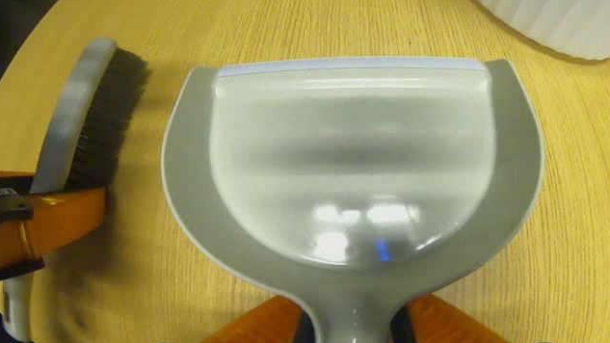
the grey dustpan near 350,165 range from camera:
0.16 m
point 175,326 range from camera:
0.15 m
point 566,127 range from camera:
0.15 m
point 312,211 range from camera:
0.16 m
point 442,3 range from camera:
0.18 m
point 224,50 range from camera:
0.20 m
